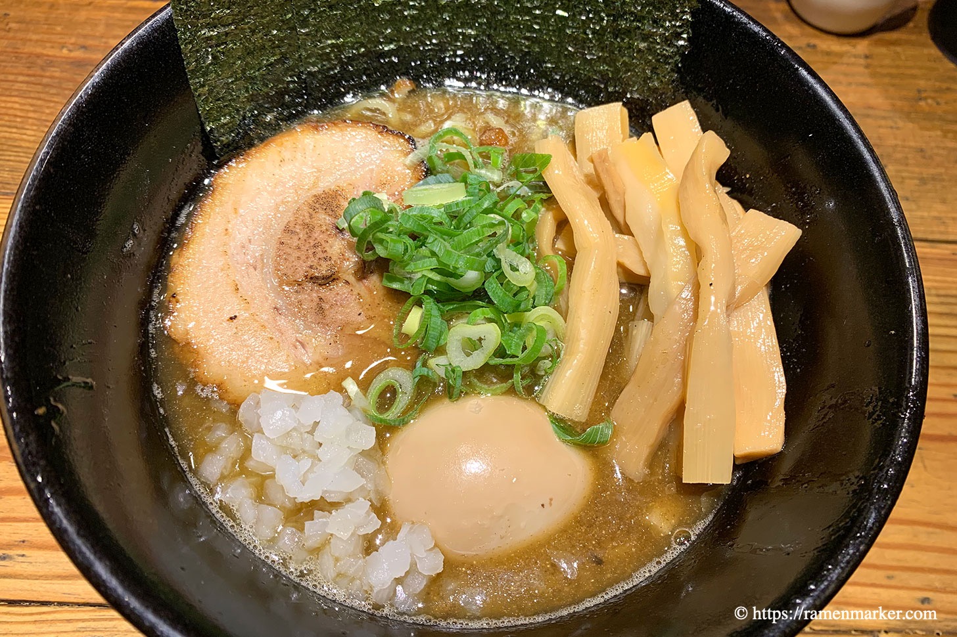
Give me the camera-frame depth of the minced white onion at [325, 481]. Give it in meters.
~0.173 metres
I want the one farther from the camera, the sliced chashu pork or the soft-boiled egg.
the sliced chashu pork
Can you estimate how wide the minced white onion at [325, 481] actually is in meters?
~0.035 metres
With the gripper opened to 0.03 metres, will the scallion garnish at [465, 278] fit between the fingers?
no
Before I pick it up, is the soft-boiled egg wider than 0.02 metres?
yes
